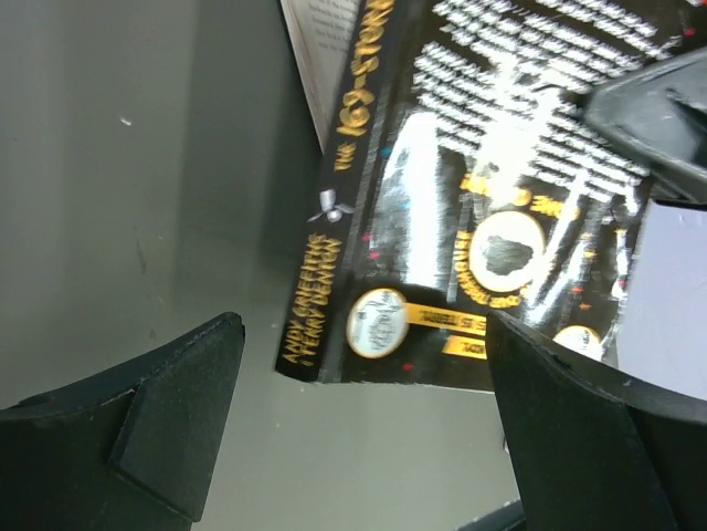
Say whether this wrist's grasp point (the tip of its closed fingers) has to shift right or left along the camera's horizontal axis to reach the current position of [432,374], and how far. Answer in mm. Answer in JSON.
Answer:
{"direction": "right", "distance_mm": 25}

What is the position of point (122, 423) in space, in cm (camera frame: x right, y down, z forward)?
(-4.3, 2.8, 7.7)

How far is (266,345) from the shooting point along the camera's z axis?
0.734 ft

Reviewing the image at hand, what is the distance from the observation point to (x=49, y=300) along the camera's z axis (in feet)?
0.518

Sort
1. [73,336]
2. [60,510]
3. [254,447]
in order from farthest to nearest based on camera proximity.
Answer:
[254,447] > [73,336] > [60,510]

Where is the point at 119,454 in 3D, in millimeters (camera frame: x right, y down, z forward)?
(-43, 33, 76)

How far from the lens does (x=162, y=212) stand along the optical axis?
0.193 meters

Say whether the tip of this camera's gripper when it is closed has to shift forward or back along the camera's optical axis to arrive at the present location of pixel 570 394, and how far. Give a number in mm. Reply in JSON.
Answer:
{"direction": "back", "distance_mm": 63}

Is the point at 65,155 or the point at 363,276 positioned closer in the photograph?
the point at 363,276

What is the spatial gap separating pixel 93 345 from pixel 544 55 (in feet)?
0.651

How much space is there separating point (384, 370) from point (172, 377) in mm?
69

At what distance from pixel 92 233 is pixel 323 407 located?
0.484 ft

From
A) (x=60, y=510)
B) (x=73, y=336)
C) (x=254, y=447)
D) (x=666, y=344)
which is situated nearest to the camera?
(x=60, y=510)

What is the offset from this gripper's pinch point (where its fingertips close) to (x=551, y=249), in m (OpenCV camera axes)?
(0.072, -0.025, 0.013)

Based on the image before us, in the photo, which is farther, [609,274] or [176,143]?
[176,143]

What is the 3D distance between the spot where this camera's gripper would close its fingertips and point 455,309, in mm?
33

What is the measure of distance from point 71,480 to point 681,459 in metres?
0.086

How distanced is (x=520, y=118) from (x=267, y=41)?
16.9 cm

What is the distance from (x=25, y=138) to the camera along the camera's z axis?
0.159m

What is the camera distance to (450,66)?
13.8 centimetres

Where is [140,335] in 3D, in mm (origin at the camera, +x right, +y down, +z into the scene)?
(-92, 29, 180)

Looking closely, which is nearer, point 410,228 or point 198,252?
point 410,228

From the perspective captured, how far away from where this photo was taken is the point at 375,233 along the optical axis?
5.34 inches

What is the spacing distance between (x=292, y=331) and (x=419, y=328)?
0.140 feet

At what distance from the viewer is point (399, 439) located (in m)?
0.289

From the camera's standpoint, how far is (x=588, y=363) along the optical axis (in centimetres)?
9.6

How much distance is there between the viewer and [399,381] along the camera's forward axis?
0.145 metres
